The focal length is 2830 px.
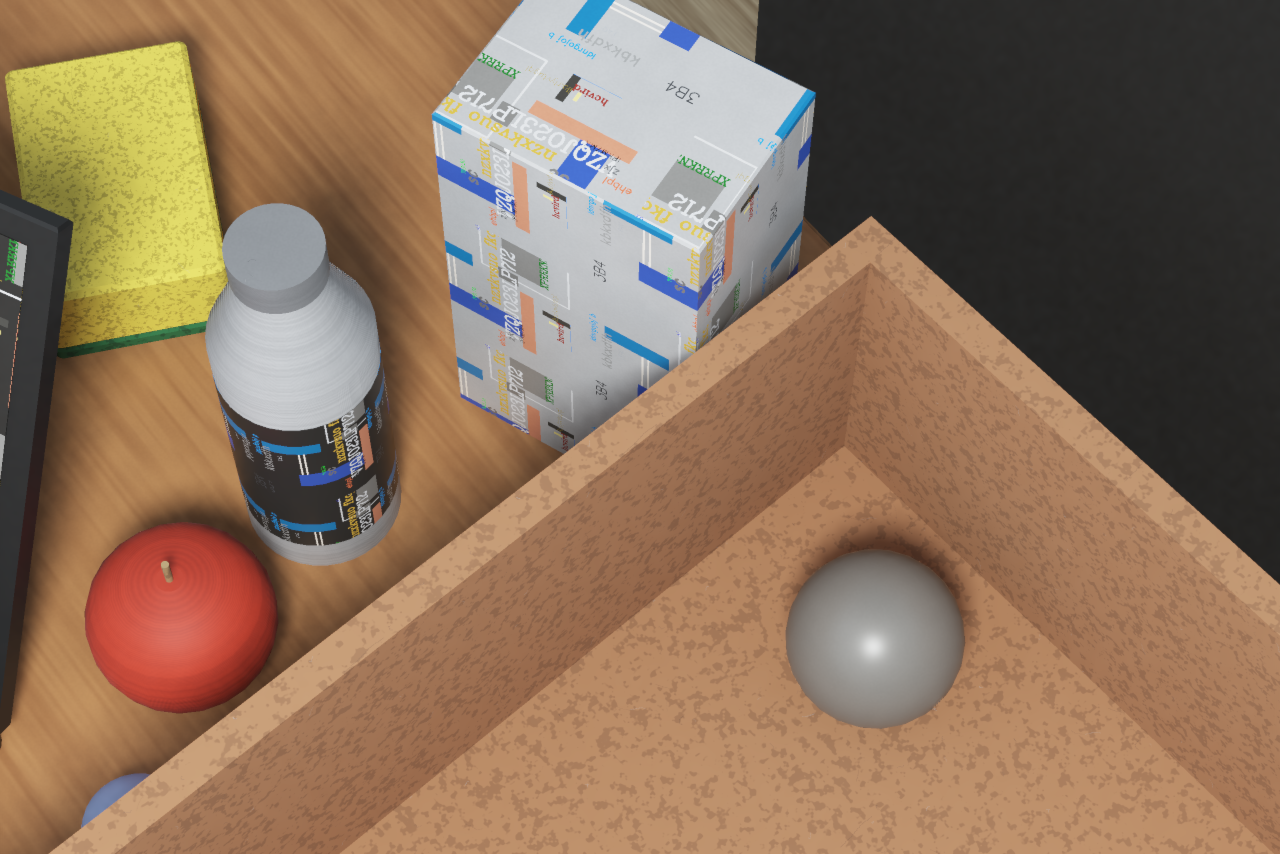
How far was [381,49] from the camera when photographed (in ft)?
3.430

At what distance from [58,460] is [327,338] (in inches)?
6.55

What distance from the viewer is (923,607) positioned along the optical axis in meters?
0.874

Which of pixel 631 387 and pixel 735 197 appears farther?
pixel 631 387

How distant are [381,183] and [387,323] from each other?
5.9 cm

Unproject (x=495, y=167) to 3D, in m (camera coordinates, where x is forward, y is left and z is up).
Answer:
(0.830, 0.042, 0.076)

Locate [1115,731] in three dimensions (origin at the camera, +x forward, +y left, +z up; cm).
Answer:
(91.2, -15.4, -9.8)

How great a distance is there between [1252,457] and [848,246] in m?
0.646

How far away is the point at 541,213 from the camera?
83.7cm

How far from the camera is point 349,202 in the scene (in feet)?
3.323

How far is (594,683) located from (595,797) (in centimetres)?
4.0

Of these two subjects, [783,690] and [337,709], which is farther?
[783,690]

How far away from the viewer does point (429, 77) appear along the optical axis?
1.039 metres

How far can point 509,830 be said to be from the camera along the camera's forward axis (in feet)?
2.936

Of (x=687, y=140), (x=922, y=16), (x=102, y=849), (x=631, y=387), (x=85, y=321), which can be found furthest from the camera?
(x=922, y=16)

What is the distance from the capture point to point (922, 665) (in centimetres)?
87.2

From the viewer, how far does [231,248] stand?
0.818m
